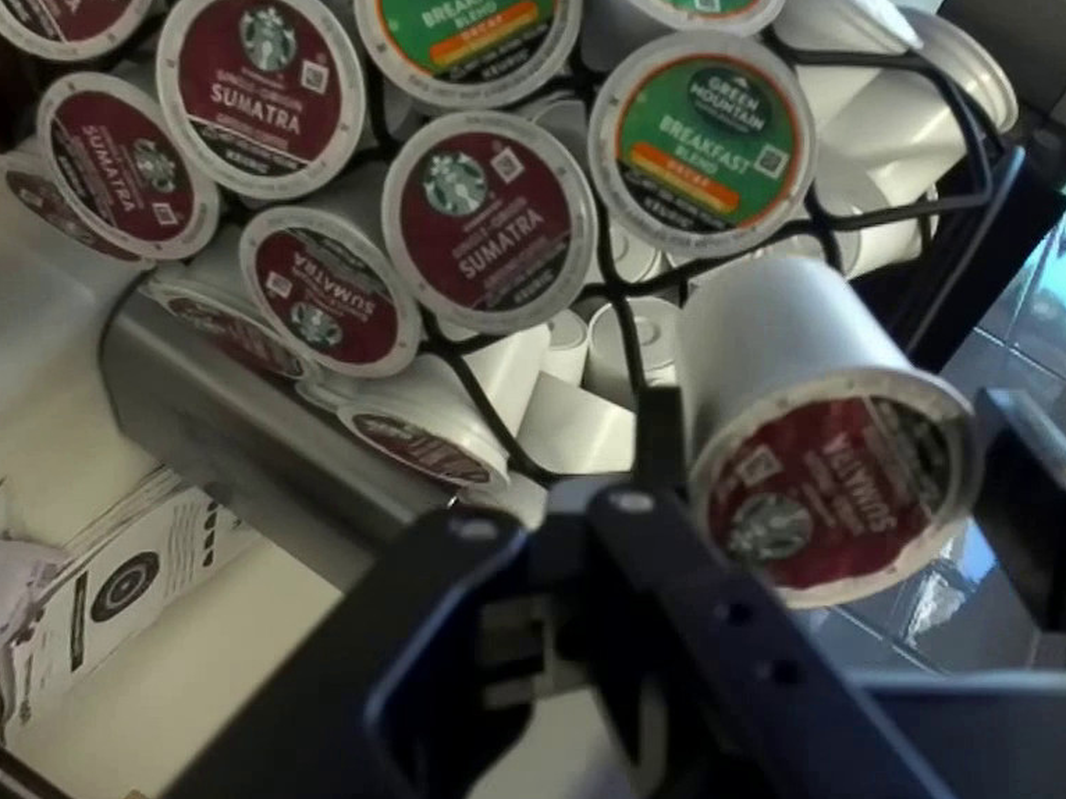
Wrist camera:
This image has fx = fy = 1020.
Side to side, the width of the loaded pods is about 0.048 m.
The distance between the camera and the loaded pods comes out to 0.226 m.
